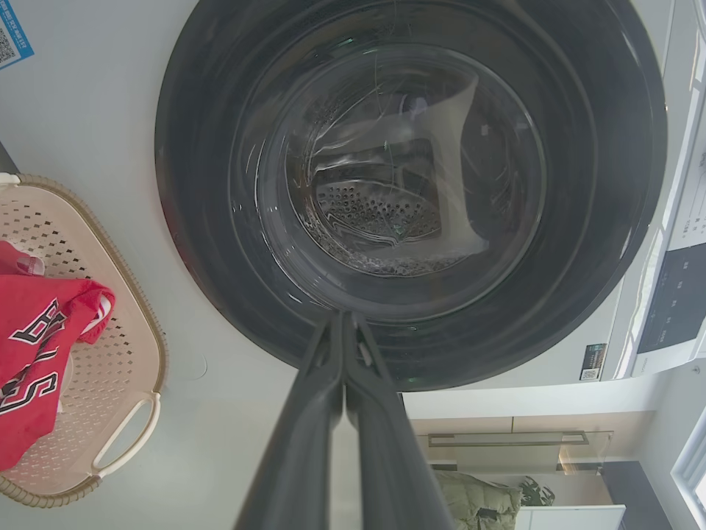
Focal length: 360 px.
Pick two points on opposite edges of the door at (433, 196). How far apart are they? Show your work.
Physical size ≈ 41.3 cm
Edge pixels: (160, 196), (658, 196)
Size in pixels = 658 - 160 = 498 px
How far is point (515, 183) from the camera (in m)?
0.34
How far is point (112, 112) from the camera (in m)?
0.32
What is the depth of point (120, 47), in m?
0.29
